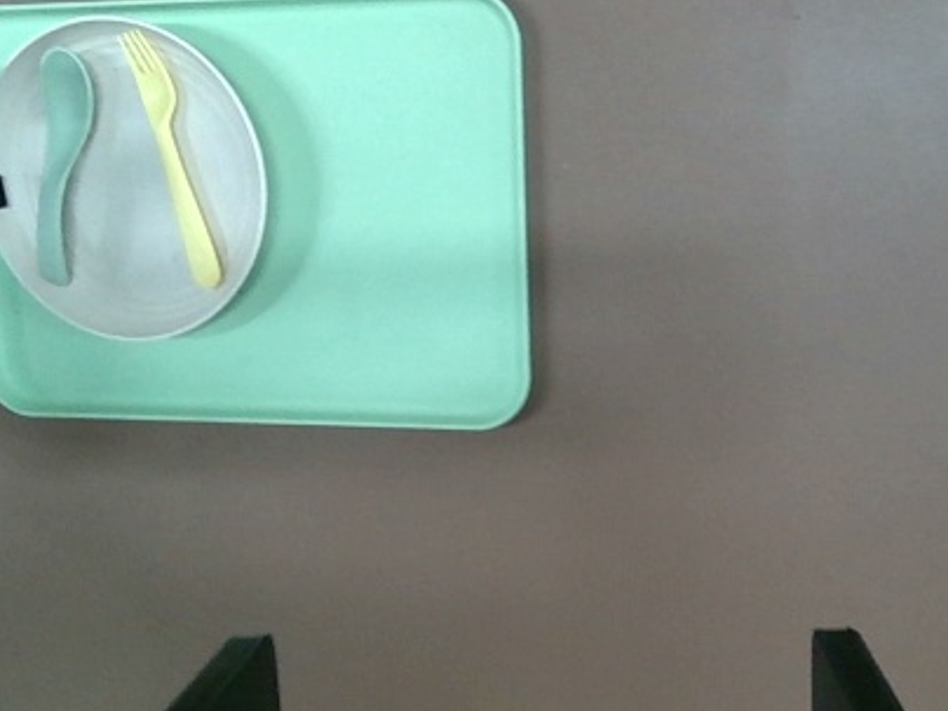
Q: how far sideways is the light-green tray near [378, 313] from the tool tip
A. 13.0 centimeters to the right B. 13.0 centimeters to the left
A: B.
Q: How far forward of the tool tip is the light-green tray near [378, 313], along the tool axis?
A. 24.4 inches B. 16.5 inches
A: B.
